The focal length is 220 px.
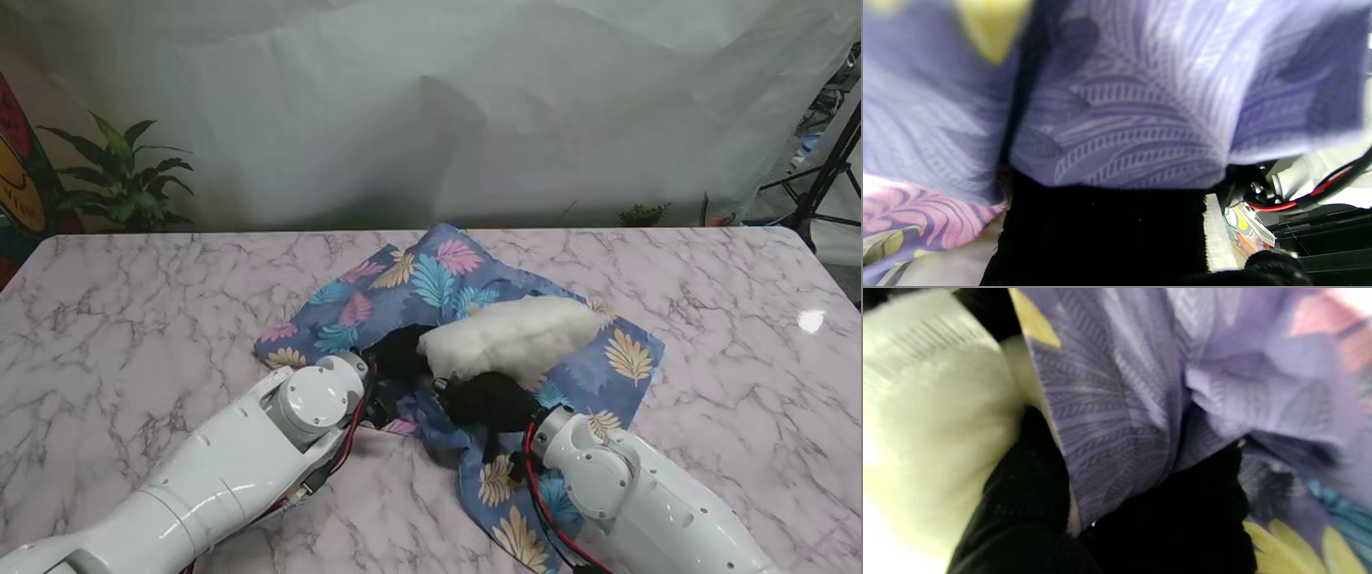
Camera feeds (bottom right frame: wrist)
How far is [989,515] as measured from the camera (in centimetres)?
5.6

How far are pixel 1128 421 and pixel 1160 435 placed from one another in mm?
14

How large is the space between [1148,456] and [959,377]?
2.56 inches

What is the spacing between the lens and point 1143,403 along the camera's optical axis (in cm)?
7.3

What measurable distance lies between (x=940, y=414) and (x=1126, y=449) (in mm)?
57

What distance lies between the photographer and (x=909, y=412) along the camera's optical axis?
6.1 cm

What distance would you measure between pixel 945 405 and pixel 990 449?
18 millimetres

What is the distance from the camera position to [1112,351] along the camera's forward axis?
2.64 inches

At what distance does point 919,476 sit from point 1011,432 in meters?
0.029

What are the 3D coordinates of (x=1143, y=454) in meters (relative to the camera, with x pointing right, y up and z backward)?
(0.011, -0.005, -0.077)

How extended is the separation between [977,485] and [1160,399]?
67mm

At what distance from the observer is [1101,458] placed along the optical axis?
7.0 centimetres

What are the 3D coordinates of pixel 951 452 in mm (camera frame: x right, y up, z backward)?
(-50, -4, -67)

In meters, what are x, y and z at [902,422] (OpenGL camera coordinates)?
(-0.060, 0.005, -0.061)

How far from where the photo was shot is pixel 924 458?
0.064 metres

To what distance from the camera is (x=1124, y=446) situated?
72 mm

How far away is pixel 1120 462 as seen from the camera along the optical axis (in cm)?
7.3

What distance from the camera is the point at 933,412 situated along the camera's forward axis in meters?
0.063
